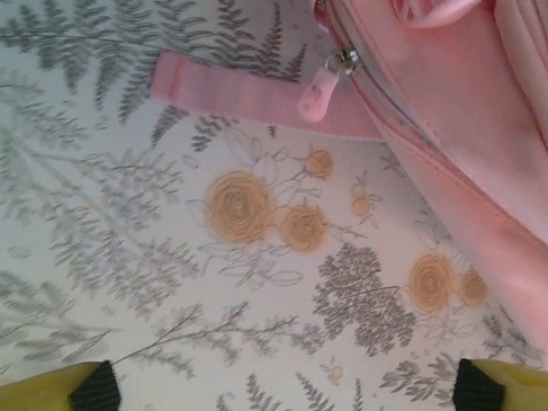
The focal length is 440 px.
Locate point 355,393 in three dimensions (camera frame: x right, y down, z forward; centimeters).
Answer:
(5.0, 11.6, 26.6)

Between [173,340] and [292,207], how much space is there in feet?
0.318

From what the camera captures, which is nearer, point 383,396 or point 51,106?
point 51,106

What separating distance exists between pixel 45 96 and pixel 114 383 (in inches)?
6.18

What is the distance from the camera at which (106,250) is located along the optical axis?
21.1 cm

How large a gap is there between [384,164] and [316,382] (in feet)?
0.465

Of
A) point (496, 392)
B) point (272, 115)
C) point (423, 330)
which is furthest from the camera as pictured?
point (423, 330)

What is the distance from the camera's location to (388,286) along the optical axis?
281 millimetres

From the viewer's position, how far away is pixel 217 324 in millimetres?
232

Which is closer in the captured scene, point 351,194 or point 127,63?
point 127,63

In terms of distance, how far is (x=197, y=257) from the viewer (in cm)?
22.9

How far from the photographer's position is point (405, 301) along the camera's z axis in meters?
0.287

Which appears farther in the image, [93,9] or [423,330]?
[423,330]

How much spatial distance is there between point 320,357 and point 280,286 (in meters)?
0.051

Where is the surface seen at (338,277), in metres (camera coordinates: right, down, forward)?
(0.039, 0.044, 0.265)

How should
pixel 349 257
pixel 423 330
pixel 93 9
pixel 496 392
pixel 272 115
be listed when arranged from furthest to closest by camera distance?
pixel 423 330 → pixel 349 257 → pixel 272 115 → pixel 93 9 → pixel 496 392

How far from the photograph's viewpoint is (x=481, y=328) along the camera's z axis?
0.315m

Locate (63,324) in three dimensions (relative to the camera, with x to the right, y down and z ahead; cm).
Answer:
(-9.7, 5.5, 20.1)

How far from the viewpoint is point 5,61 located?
19.7cm

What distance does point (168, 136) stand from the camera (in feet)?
0.743

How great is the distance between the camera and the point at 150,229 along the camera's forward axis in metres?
0.220

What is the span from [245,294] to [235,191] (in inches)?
2.22

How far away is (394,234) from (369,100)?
0.126 m
